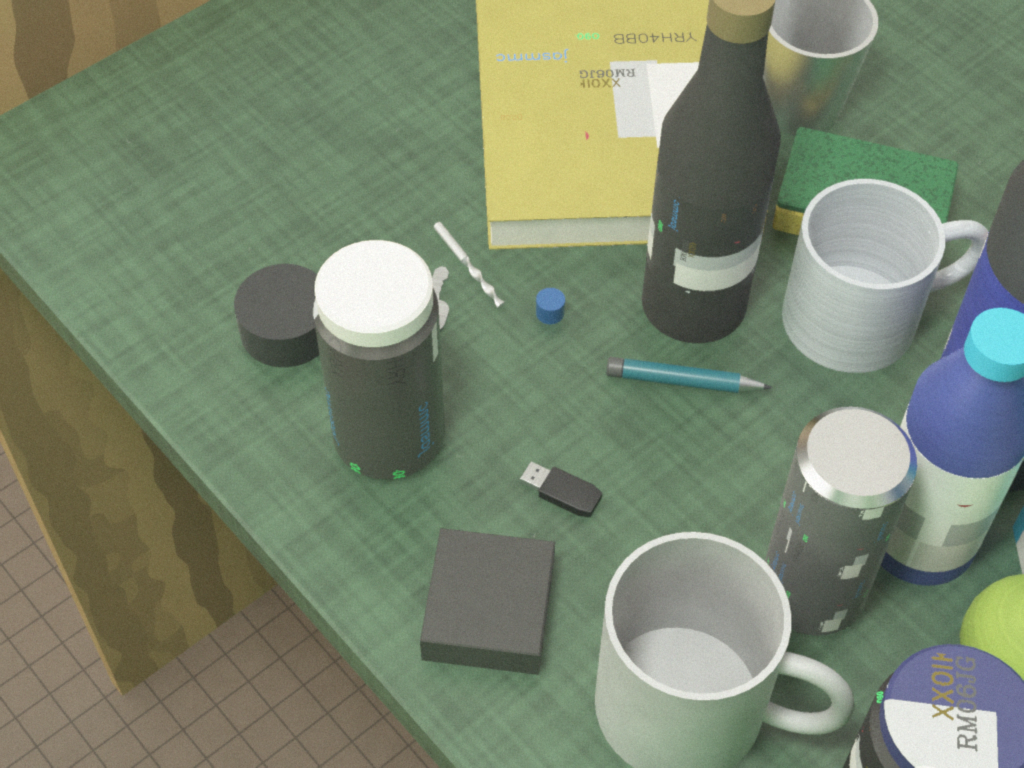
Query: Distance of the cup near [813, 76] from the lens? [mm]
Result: 963 mm
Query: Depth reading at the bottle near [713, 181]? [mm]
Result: 816 mm
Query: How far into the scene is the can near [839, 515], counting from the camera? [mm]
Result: 725 mm
